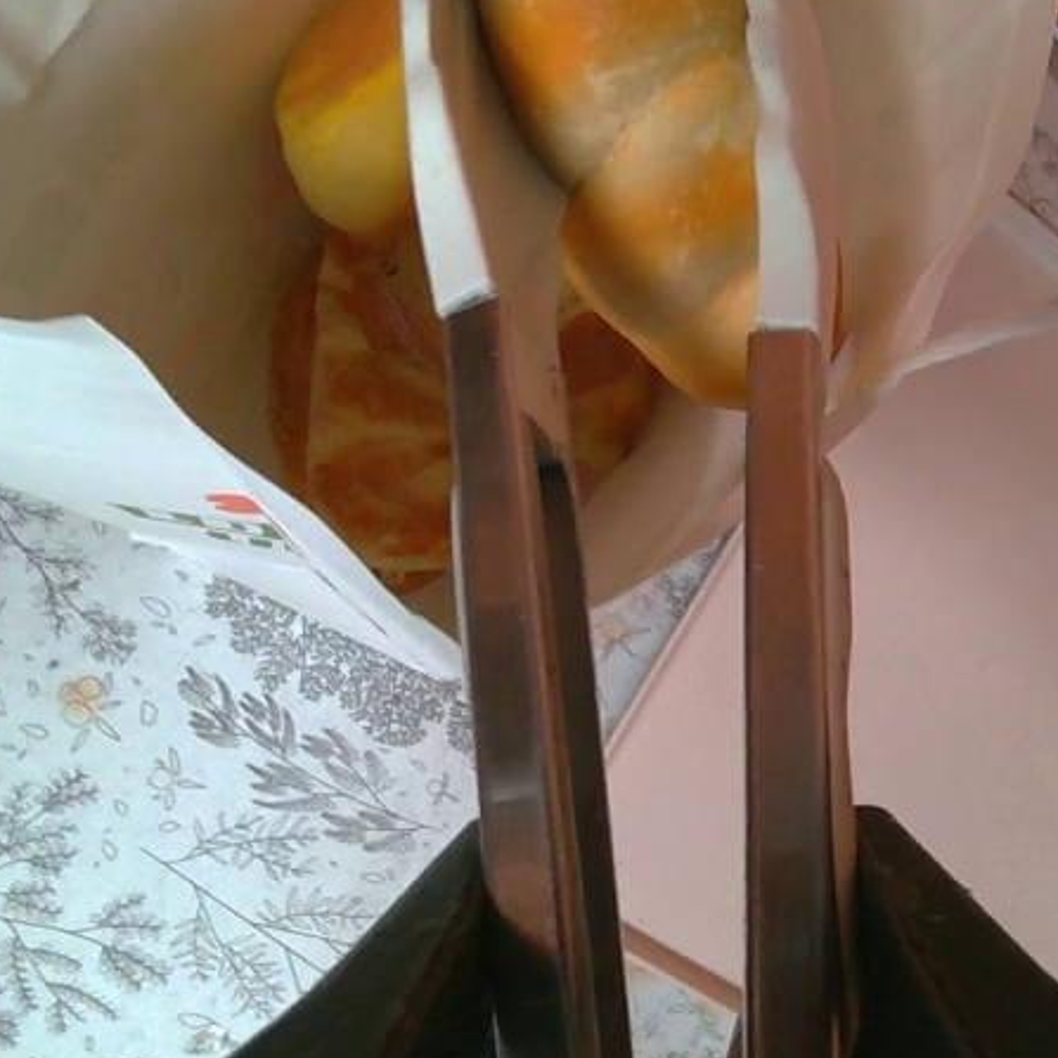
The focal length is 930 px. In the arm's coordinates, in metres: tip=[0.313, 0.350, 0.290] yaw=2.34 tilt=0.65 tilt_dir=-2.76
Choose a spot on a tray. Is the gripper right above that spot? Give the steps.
Tray: at (1047, 699)
Going straight down, the gripper lands at: (673, 856)
Gap right in the picture ≈ 0.266 m
Gap up in the picture ≈ 0.001 m
Picture right, in the arm's axes = (cos(yaw), sin(yaw)) = (cos(2.34), sin(2.34)) = (-0.696, 0.718)
Picture up, in the arm's axes = (-sin(yaw), cos(yaw)) = (-0.718, -0.696)
Move = gap right × picture right + gap up × picture up = 0.266 × (-0.696, 0.718) + 0.001 × (-0.718, -0.696) = (-0.186, 0.190) m
New position = tip + move = (0.313, 0.350) + (-0.186, 0.190) = (0.127, 0.540) m
Distance to move = √((-0.186)² + 0.190²) = 0.266 m
Lined up (within 0.02 m)? 0.266 ≥ 0.02, so no
